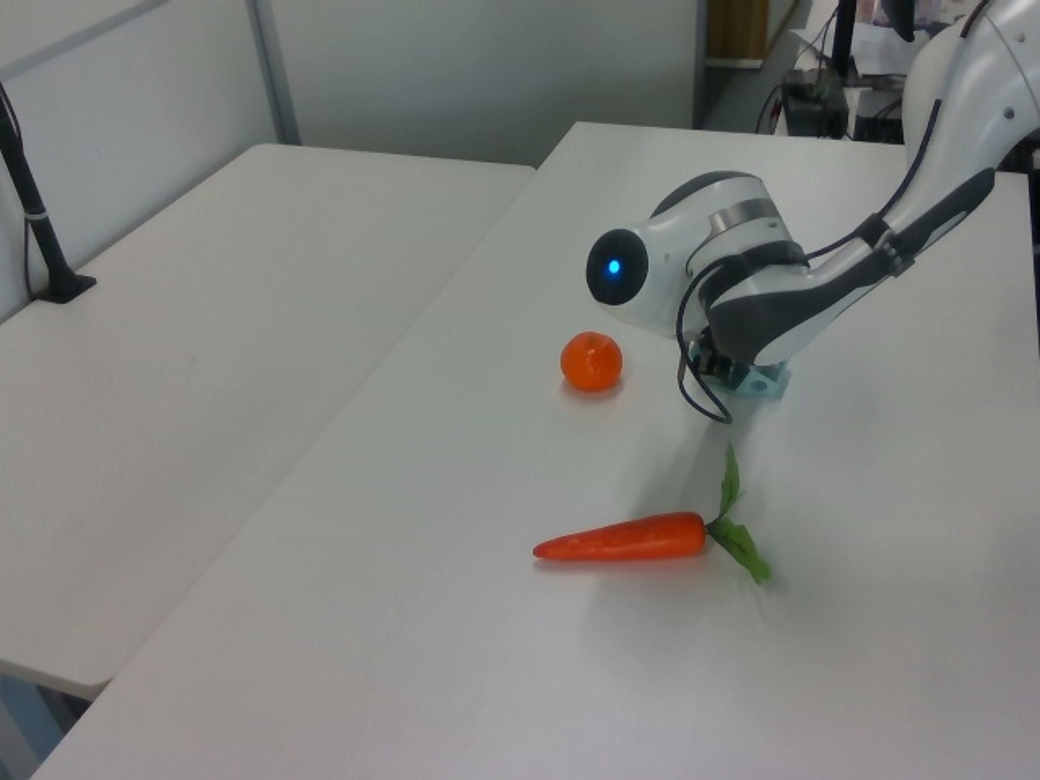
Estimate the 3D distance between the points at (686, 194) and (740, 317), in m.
0.129
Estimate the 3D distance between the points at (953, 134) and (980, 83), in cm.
4.1
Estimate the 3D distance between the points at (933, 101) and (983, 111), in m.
0.038
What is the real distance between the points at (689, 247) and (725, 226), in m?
0.036
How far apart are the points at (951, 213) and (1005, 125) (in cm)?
7.6
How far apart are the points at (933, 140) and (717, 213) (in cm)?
18.0
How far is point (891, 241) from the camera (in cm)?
80.9
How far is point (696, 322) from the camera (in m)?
0.971
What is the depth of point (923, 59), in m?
0.802
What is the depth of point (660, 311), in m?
0.906
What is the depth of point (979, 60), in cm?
77.0
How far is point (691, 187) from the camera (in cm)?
89.3
